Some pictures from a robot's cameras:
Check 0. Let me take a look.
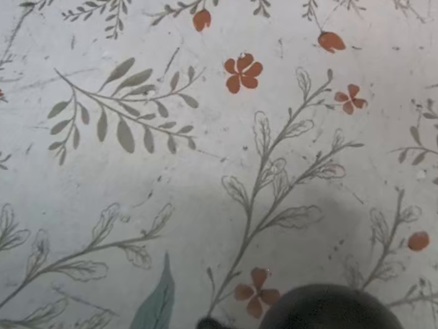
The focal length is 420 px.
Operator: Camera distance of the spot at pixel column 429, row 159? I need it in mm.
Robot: 145
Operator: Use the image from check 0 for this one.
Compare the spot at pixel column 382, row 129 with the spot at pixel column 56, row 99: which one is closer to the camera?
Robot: spot at pixel column 382, row 129
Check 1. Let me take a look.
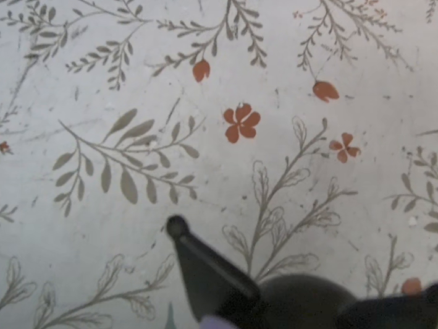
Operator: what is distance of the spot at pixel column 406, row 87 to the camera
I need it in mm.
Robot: 172
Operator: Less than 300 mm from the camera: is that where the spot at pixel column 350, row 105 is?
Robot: yes
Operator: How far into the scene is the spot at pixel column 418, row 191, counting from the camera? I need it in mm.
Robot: 157
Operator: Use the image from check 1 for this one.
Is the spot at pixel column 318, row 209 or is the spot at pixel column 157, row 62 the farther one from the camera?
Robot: spot at pixel column 157, row 62
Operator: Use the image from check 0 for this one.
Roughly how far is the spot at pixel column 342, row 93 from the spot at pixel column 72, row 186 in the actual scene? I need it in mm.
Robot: 108
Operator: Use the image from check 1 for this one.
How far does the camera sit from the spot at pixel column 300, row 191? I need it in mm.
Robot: 166
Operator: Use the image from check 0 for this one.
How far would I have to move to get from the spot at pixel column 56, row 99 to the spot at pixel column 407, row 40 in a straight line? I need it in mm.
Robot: 146
